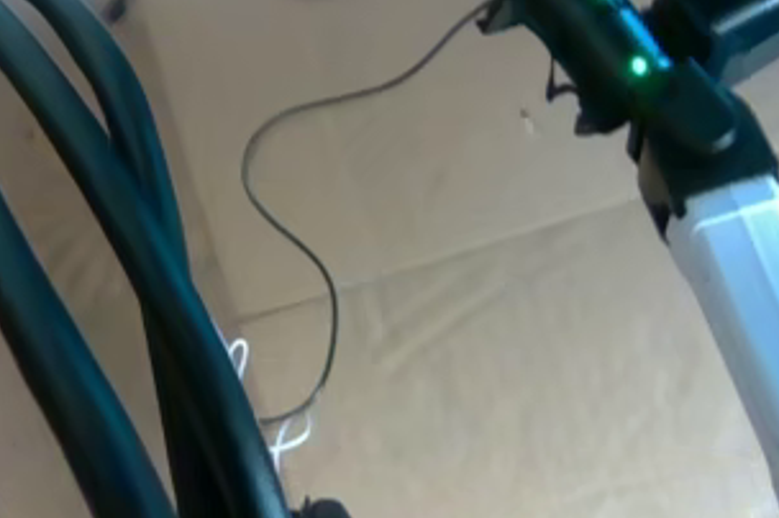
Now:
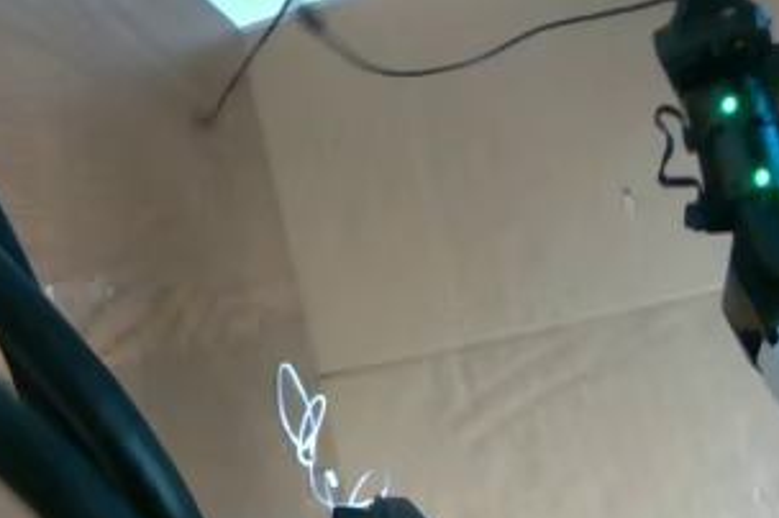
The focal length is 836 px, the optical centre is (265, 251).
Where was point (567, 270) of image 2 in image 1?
[473, 196]
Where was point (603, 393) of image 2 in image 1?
[513, 313]
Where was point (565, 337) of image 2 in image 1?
[474, 262]
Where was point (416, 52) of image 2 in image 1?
out of view
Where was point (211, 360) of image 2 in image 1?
[119, 312]
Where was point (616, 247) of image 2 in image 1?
[518, 170]
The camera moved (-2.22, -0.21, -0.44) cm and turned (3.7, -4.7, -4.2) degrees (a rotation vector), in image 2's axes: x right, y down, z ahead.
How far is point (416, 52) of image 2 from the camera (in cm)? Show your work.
In image 1: out of view, so can't triangulate
Depth ~ 92.7 cm
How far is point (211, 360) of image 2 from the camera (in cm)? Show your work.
In image 1: (119, 312)
Lens distortion: small
Corrected for the turn = (119, 312) rotated by (-3.7, 4.7, 4.2) degrees = (182, 357)
Disparity in x = 182 - 211 = -29 px
Pixels from centre = 182 - 265 = -83 px
Depth = (focal length * move right - pixels from centre * move ahead) / disparity = (836 * (-2.22) - (-83) * (-0.44)) / (-29) = (-1855.92 - 36.52) / (-29) = -1892.44 / (-29) = 65.3 cm
